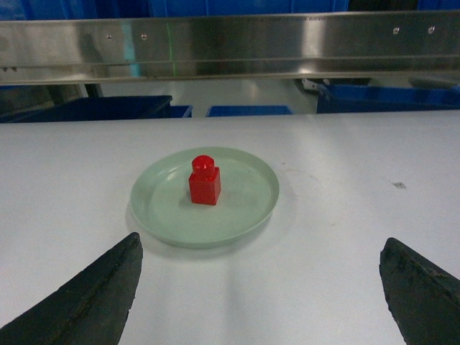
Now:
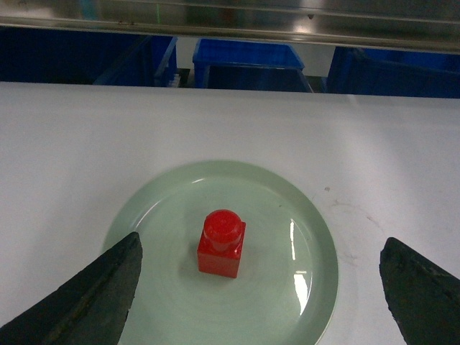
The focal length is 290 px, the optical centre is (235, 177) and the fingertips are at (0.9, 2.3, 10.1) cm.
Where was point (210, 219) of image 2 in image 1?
[195, 161]
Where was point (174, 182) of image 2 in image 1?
[179, 161]
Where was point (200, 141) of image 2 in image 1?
[199, 143]
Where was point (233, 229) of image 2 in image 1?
[209, 164]
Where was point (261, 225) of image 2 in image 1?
[235, 181]
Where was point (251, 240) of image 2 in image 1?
[227, 188]
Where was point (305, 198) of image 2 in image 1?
[263, 163]
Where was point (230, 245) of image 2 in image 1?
[208, 174]
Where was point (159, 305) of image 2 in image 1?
[166, 218]
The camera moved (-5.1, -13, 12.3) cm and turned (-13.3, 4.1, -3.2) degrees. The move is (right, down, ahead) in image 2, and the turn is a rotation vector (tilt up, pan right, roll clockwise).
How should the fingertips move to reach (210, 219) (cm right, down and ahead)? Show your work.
In image 1: (195, 161)
Lens distortion: small
With the camera's turn undone = (195, 161) rotated by (13.3, -4.1, 3.2) degrees = (174, 88)
Shift in y = 88 - 219 = -131 px
Pixels from centre = 88 - 177 = -89 px
Depth = (focal length · move down - pixels from centre · move ahead) / shift = (290 · (-13) - (-89) · 12.3) / (-131) = (-3770 - (-1094.7)) / (-131) = -2675.3 / (-131) = 20.4 cm
Right of the camera = (x - centre x) · depth / focal length = (210 - 235) · 20.4 / 290 = -1.8 cm
Down from the camera = (y - centre y) · depth / focal length = (219 - 177) · 20.4 / 290 = 3.0 cm
From the fingertips = (right, down, depth) - fingertips = (-1.8, 3.0, 20.4) - (0.9, 2.3, 10.1) = (-2.7, 0.7, 10.3) cm
Between the fingers? no
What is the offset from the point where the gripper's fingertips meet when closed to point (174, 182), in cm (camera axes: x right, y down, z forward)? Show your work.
In image 1: (179, 161)
Lens distortion: small
With the camera's turn undone = (179, 161) rotated by (13.3, -4.1, 3.2) degrees = (157, 86)
Shift in y = 86 - 182 = -96 px
Pixels from centre = 86 - 177 = -91 px
Depth = (focal length · move down - pixels from centre · move ahead) / shift = (290 · (-13) - (-91) · 12.3) / (-96) = (-3770 - (-1119.3)) / (-96) = -2650.7 / (-96) = 27.6 cm
Right of the camera = (x - centre x) · depth / focal length = (174 - 235) · 27.6 / 290 = -5.8 cm
Down from the camera = (y - centre y) · depth / focal length = (182 - 177) · 27.6 / 290 = 0.5 cm
From the fingertips = (right, down, depth) - fingertips = (-5.8, 0.5, 27.6) - (0.9, 2.3, 10.1) = (-6.7, -1.8, 17.5) cm
Between the fingers? no
